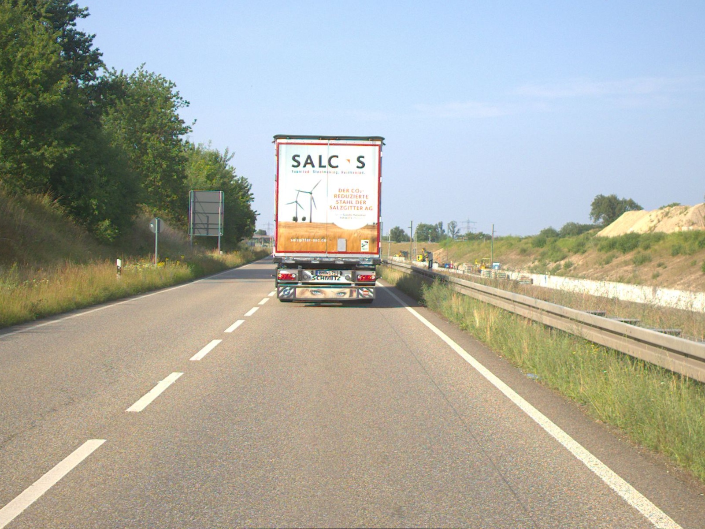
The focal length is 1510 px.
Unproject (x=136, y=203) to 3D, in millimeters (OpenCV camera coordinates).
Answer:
(-10595, -3006, 74117)

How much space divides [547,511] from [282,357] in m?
11.7

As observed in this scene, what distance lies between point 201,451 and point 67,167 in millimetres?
50533

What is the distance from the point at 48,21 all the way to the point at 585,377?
53.2 m

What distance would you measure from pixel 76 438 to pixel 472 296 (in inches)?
890

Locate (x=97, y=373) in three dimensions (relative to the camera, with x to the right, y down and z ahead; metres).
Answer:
(-3.02, 1.28, 17.87)

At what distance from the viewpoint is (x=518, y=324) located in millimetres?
22474

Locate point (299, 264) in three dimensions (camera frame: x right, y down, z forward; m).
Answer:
(-1.23, -0.01, 34.95)

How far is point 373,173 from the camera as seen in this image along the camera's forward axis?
34.9m

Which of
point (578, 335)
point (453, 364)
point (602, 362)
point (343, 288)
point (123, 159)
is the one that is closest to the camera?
point (602, 362)

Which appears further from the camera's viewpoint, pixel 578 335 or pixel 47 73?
pixel 47 73

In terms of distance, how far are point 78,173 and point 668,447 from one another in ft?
201

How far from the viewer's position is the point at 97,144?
70.8 metres

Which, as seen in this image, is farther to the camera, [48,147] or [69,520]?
[48,147]

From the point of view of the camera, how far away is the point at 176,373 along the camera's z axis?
58.7 ft

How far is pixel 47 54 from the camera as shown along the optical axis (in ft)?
200

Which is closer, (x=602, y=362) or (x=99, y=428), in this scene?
(x=99, y=428)

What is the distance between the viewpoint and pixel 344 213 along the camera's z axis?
34.9m

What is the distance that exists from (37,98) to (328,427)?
48637mm

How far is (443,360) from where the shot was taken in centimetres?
2032

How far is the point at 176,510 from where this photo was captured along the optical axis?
29.1 feet

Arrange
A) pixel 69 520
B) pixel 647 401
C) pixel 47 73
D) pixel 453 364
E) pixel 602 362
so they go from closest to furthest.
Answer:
pixel 69 520
pixel 647 401
pixel 602 362
pixel 453 364
pixel 47 73

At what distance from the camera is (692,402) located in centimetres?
1157
